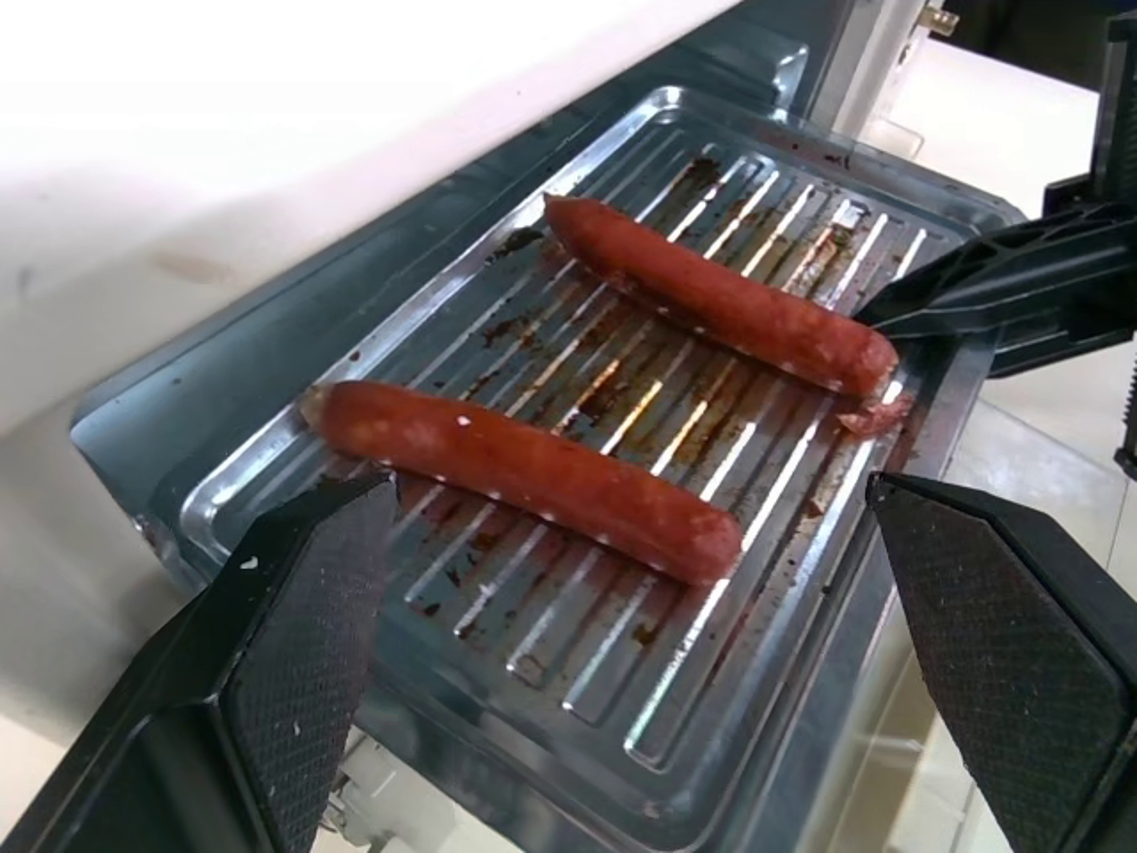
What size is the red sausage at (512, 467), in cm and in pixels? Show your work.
True span ≈ 11.5 cm
Edges: (310, 391), (737, 553)
Span in the image = √((737 − 310)² + (553 − 391)²) = 457 px
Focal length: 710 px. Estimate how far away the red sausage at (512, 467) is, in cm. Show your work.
Distance from the camera = focal length × true span / span in the image = 710 × 11.5 / 457 = 17.9 cm
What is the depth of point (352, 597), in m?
0.082
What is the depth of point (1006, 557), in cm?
7.1
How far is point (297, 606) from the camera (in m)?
0.069
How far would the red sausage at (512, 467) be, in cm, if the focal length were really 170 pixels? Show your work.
Distance from the camera = focal length × true span / span in the image = 170 × 11.5 / 457 = 4.3 cm
